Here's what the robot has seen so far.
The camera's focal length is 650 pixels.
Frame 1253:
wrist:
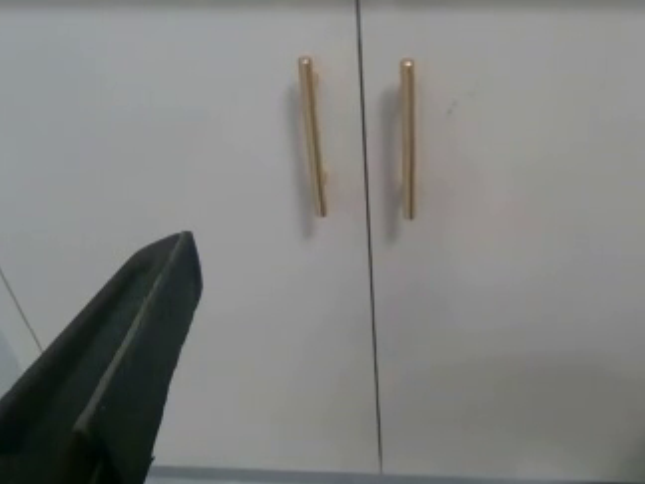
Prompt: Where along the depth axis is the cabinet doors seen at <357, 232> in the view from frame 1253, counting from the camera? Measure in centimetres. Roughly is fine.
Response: That's 65 centimeters.

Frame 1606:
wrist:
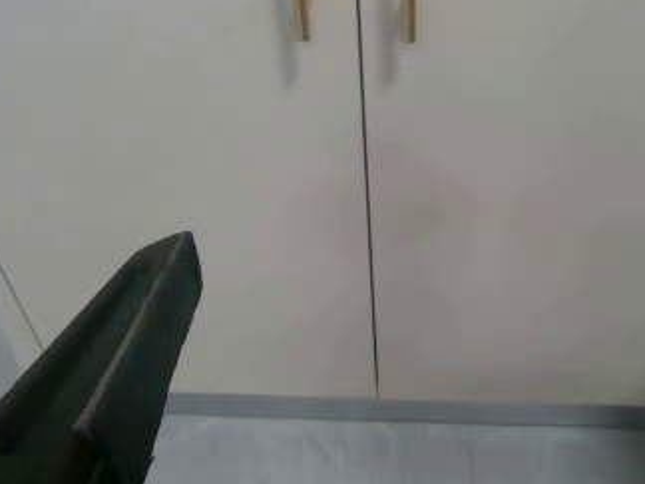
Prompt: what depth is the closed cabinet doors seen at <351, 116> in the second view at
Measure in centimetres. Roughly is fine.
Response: Roughly 58 centimeters.

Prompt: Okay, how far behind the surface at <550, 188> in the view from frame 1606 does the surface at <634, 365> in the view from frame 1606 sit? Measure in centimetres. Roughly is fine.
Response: About 13 centimeters.

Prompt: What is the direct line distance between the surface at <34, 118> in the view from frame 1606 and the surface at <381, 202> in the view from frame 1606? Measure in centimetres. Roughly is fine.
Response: Approximately 32 centimeters.

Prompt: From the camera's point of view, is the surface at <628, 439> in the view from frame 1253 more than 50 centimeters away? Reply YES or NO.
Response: YES

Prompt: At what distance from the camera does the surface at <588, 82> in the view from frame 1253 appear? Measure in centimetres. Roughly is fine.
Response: The surface at <588, 82> in the view from frame 1253 sits about 52 centimeters away.

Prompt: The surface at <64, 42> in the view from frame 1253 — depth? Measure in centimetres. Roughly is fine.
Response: About 56 centimeters from the camera.

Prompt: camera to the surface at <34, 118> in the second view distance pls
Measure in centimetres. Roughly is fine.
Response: I'd say 62 centimeters.

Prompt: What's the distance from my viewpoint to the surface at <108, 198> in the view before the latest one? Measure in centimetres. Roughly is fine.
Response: I'd say 66 centimeters.

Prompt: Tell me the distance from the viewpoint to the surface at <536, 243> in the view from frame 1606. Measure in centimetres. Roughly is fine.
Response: Roughly 64 centimeters from the viewpoint.

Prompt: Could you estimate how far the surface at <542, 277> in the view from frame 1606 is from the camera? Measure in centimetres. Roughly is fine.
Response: That's 67 centimeters.

